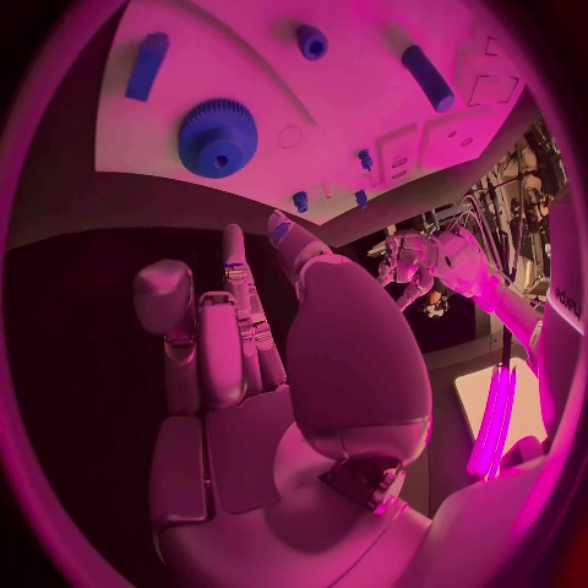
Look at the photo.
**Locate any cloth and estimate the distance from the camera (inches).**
not in this picture

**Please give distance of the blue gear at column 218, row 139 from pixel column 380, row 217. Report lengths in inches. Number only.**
20.5

